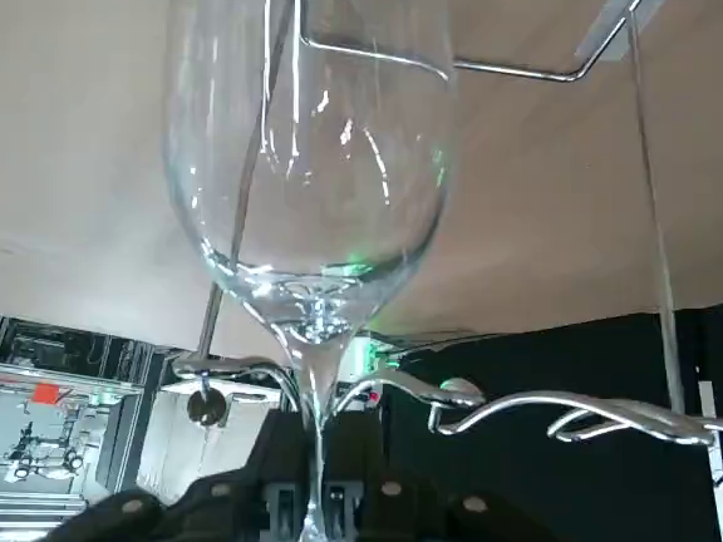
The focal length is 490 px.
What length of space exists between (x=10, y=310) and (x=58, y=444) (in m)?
3.931

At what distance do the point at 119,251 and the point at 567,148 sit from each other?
0.685 metres

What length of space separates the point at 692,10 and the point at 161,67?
359mm

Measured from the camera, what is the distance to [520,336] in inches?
45.68

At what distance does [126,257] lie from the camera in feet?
2.664

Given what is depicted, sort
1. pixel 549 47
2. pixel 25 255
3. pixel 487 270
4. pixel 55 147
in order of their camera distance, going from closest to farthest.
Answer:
pixel 549 47 → pixel 55 147 → pixel 487 270 → pixel 25 255

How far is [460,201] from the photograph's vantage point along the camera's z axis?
0.523 metres

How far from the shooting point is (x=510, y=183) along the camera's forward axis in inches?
18.99

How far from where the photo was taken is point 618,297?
770mm

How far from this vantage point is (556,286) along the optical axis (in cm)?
74.4

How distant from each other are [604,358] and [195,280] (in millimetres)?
883

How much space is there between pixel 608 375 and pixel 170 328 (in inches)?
43.60

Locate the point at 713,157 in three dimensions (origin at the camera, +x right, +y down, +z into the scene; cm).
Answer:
(29.8, -9.6, 41.4)

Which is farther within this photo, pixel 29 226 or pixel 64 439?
pixel 64 439

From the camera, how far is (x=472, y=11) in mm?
303

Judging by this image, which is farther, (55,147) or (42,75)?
(55,147)

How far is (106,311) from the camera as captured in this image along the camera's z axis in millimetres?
1208

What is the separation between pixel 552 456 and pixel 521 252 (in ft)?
2.638

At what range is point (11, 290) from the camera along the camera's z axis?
1046 mm

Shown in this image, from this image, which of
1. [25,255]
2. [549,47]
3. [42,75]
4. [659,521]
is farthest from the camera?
[659,521]

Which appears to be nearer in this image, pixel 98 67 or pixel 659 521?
pixel 98 67

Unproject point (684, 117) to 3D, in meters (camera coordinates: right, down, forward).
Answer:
(0.247, -0.118, 0.373)

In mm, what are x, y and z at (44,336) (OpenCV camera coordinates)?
(-2646, 550, 3975)
